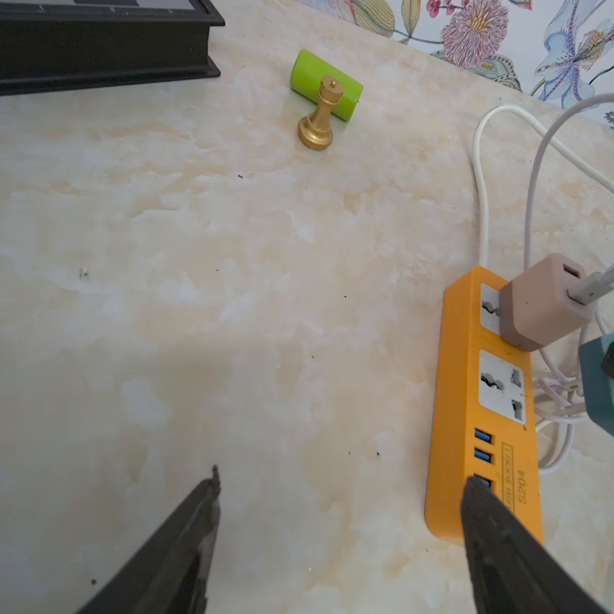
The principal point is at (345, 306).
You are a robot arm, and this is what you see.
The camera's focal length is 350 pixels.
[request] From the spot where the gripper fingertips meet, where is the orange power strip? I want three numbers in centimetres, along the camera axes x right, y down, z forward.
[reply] (7.3, 1.8, 8.5)
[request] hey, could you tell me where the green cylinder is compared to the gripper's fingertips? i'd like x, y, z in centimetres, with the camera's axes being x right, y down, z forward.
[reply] (-2.5, -22.7, 18.4)
